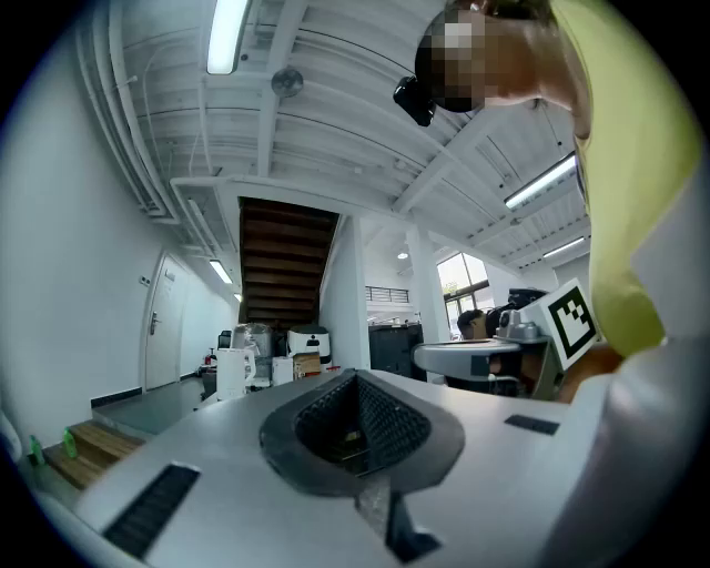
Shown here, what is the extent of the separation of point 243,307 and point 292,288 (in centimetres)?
96.0

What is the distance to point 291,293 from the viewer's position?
281.9 cm

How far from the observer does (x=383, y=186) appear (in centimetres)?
191.9

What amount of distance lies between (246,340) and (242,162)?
81.86 inches

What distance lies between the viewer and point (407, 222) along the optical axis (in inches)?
85.42

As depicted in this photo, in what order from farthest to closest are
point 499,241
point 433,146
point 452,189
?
1. point 499,241
2. point 452,189
3. point 433,146

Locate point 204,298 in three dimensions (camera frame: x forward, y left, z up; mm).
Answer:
(3268, 3629, -318)

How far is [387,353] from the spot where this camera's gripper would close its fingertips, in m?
1.896

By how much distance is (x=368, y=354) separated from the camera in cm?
158.5

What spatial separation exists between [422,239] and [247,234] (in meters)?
2.389

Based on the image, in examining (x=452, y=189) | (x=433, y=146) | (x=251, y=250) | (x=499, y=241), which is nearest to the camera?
(x=433, y=146)

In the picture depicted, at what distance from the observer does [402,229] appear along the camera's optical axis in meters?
2.318

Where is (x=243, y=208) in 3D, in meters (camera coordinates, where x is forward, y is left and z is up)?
(1.744, 1.369, 0.969)

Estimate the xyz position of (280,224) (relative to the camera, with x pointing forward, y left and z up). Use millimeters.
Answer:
(2111, 1013, 843)

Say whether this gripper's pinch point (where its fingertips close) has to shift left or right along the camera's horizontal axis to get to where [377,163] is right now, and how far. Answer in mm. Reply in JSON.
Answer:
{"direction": "right", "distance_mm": 254}

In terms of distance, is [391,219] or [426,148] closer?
[426,148]

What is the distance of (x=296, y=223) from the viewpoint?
85.29 inches

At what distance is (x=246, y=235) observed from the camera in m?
2.038

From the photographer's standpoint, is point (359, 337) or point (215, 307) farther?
point (215, 307)

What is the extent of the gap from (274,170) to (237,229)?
108.0cm

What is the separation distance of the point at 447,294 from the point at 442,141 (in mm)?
6079

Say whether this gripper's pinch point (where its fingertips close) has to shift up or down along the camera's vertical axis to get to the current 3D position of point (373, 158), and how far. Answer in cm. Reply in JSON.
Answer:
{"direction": "up", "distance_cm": 143.1}

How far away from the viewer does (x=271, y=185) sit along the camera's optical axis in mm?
1509

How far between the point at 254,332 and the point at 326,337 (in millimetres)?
946

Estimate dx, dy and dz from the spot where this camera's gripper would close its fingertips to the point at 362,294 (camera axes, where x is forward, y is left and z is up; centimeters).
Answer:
(165.4, -7.9, -3.8)

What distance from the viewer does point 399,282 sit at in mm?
5881

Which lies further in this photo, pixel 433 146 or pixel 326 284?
pixel 326 284
